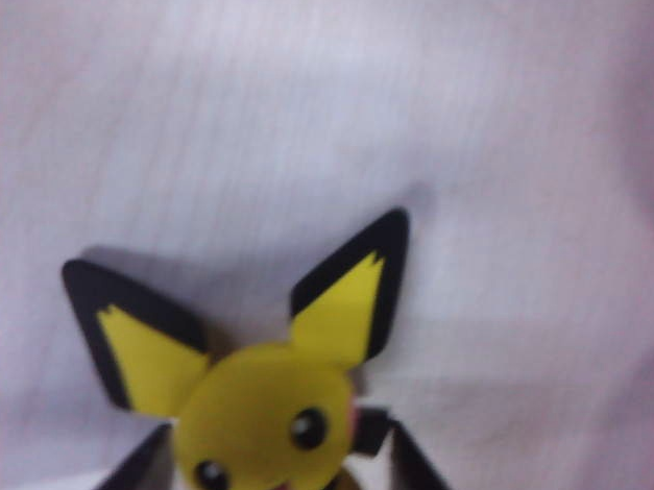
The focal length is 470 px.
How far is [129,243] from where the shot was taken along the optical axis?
0.309 ft

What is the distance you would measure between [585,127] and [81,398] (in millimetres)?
128

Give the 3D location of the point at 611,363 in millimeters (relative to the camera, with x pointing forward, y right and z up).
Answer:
(133, 80, -33)

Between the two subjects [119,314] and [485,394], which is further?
[485,394]

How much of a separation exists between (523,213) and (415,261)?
0.029 metres

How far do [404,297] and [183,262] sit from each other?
51 mm

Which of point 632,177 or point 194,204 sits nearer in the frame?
point 194,204

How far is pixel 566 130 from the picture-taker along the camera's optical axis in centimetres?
11.3

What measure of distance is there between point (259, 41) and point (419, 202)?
0.157 ft

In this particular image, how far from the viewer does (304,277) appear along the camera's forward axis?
96 millimetres

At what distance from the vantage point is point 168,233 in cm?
9.5

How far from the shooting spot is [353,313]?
0.093 m

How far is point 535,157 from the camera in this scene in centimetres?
11.2

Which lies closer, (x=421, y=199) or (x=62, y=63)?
(x=62, y=63)

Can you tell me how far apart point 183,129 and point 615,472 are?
0.157 metres

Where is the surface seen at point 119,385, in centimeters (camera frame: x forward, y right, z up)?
(8.9, -3.9, -2.6)

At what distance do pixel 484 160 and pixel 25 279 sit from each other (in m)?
0.099

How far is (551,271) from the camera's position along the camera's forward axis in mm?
121

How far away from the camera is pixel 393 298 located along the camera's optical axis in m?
0.098

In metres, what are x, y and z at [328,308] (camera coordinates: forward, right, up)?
(0.091, 0.000, -0.012)

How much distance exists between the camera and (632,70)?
4.46 inches
